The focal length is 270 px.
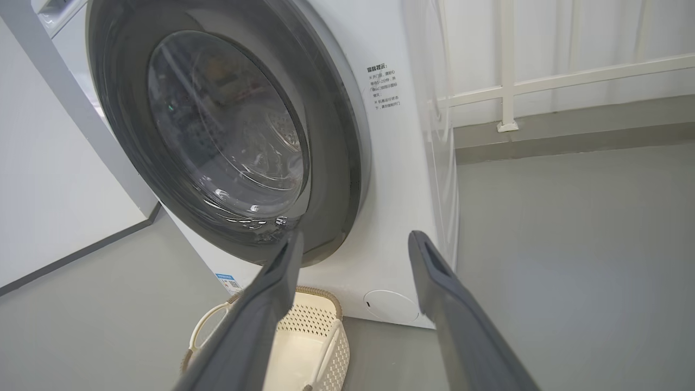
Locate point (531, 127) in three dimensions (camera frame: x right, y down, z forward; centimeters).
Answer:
(70.8, -26.9, 100.8)

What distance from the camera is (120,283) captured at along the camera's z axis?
1.022 m

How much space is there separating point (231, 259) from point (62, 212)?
128.1 cm

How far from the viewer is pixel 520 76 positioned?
3.182 ft

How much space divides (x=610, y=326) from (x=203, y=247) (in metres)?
0.839

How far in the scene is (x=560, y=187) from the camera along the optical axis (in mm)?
795

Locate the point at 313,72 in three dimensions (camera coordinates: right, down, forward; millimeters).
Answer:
(-37, -129, 273)

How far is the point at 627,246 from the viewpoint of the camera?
55.0 cm

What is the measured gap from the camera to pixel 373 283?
0.489m

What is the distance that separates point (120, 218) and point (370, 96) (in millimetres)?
1581

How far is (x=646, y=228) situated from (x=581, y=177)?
269 mm

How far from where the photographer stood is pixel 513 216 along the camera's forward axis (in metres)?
0.748

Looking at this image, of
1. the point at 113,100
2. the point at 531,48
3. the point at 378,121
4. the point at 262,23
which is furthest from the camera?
the point at 531,48

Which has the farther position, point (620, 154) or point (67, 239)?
point (67, 239)

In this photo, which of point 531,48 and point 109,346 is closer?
point 109,346

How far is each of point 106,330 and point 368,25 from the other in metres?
1.135

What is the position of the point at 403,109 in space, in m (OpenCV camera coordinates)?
(0.064, -0.101, 0.306)

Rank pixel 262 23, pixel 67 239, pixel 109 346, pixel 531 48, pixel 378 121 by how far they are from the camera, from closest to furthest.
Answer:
pixel 262 23, pixel 378 121, pixel 109 346, pixel 531 48, pixel 67 239

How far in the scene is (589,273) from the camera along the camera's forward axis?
527mm

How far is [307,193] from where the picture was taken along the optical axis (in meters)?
0.365

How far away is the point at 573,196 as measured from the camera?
29.25 inches

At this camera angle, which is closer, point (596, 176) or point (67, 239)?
point (596, 176)

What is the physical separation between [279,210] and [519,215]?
673 millimetres
